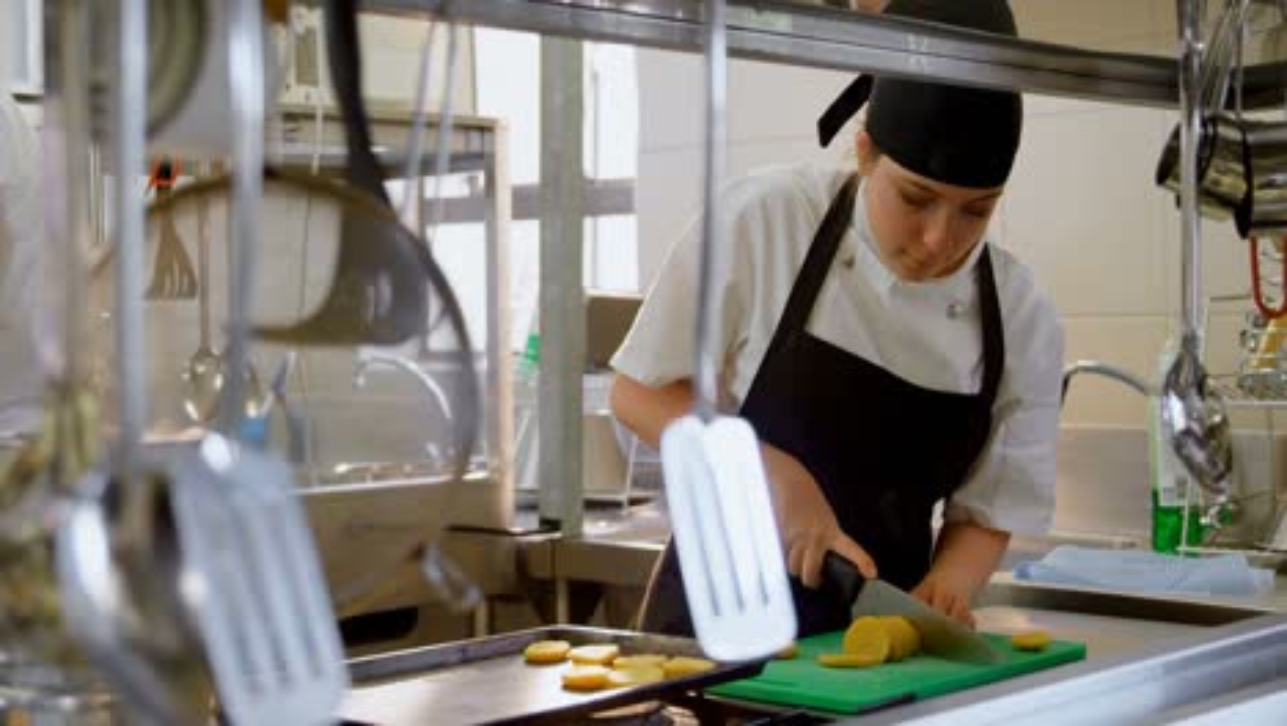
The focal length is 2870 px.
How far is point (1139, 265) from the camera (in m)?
4.718
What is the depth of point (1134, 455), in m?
4.600
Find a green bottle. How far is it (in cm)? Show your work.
Location: (1170, 482)
Endpoints: (1167, 342), (1178, 551)
Size in pixels = √((1178 - 1167)² + (551 - 342)²) = 209 px
Real size ≈ 30.9 cm
Distance = focal length × real size / size in pixels = 2870 × 30.9 / 209 = 424.3 cm
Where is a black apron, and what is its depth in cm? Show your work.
Location: (856, 435)
Endpoints: (801, 633), (983, 254)
Size in pixels = √((983 - 801)² + (633 - 254)²) = 420 px
Real size ≈ 53.1 cm
Distance = focal length × real size / size in pixels = 2870 × 53.1 / 420 = 362.9 cm
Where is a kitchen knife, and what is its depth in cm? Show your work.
Location: (911, 609)
Endpoints: (823, 567), (1002, 661)
Size in pixels = √((1002 - 823)² + (661 - 567)²) = 202 px
Real size ≈ 22.6 cm
Distance = focal length × real size / size in pixels = 2870 × 22.6 / 202 = 321.1 cm
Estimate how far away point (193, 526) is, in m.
1.782
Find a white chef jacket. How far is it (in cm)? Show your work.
Location: (867, 331)
Endpoints: (680, 243), (1054, 419)
Size in pixels = √((1054 - 680)² + (419 - 243)²) = 413 px
Real size ≈ 52.1 cm
Distance = focal length × real size / size in pixels = 2870 × 52.1 / 413 = 362.1 cm
